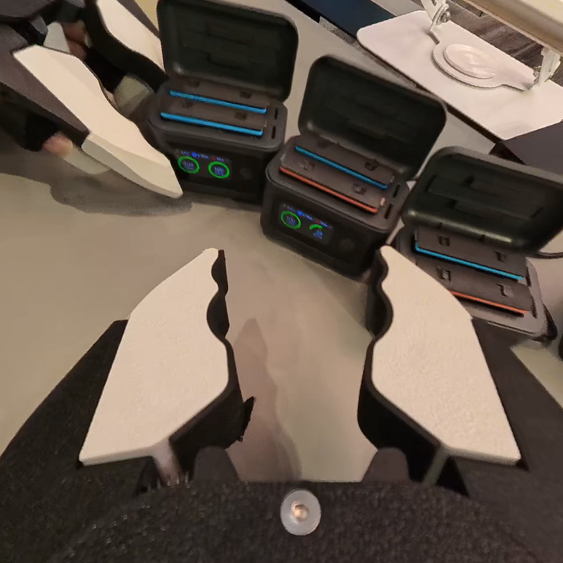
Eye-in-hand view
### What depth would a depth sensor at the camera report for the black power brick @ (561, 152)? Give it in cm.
Looks like 26.4 cm.

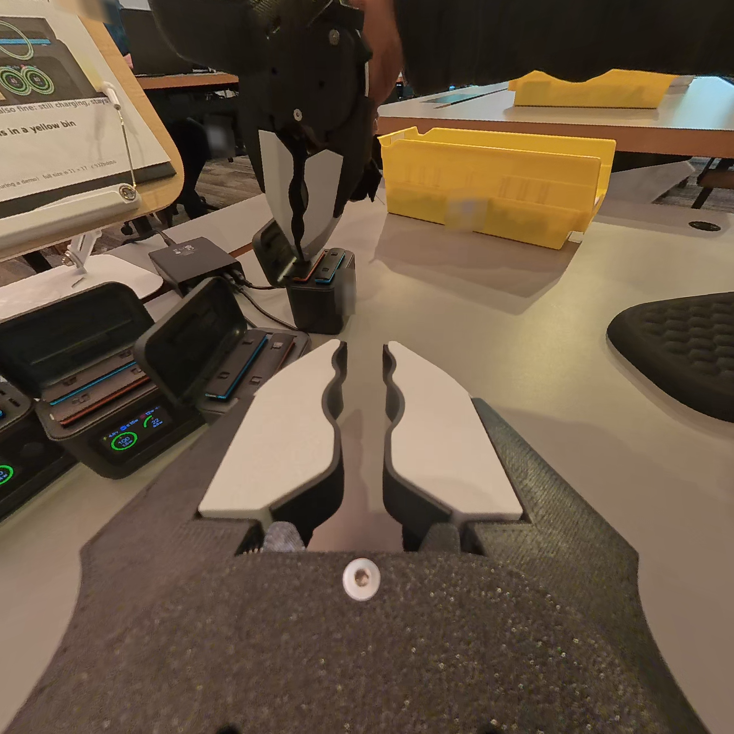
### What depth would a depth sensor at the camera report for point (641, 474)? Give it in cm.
Looks like 18.7 cm.

